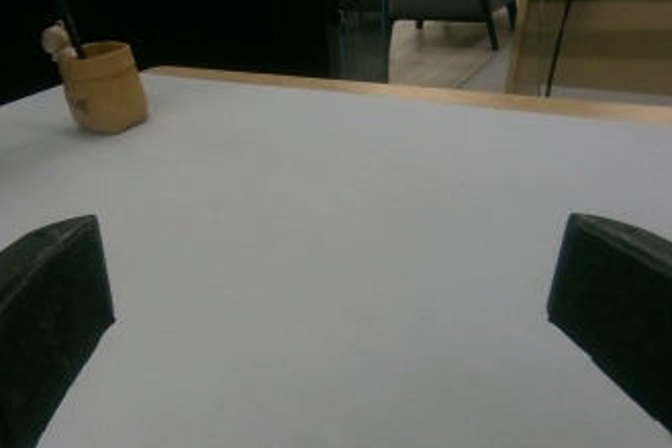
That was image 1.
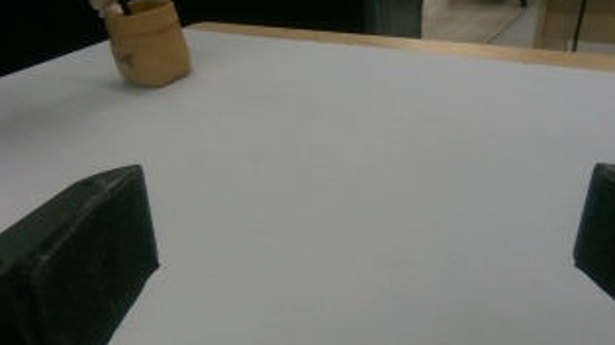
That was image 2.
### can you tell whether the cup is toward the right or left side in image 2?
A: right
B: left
B

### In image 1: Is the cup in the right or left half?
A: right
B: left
B

